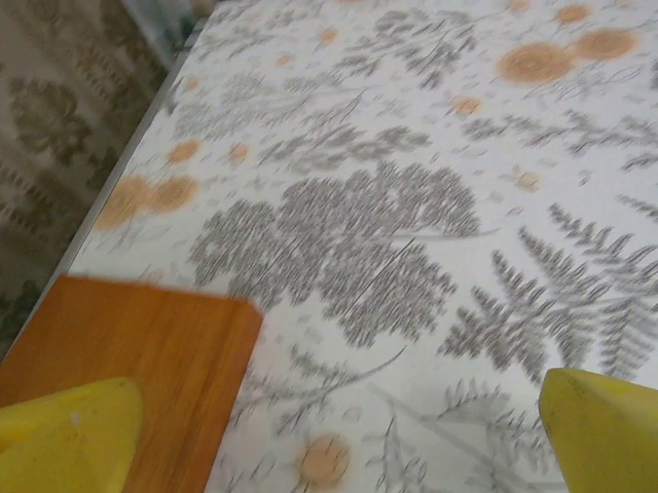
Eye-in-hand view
From where the picture was taken, point <570, 229> is about 7.1 inches away.
Comparing point <248, 84> with point <444, 164>, the object at greater depth is point <248, 84>.
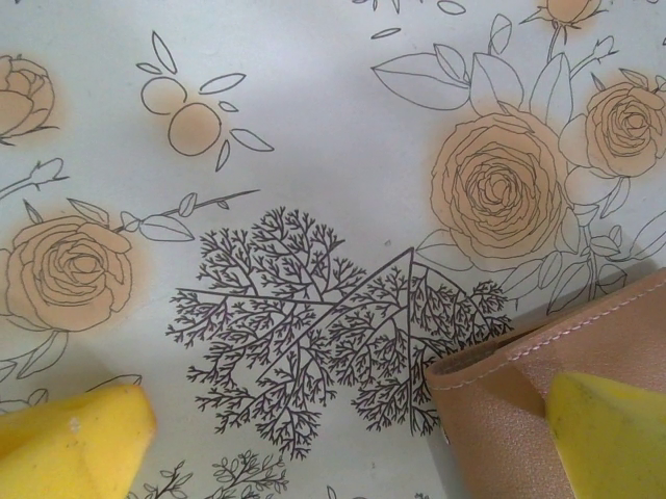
From where the picture was taken, point <179, 325> is about 3.7 inches away.
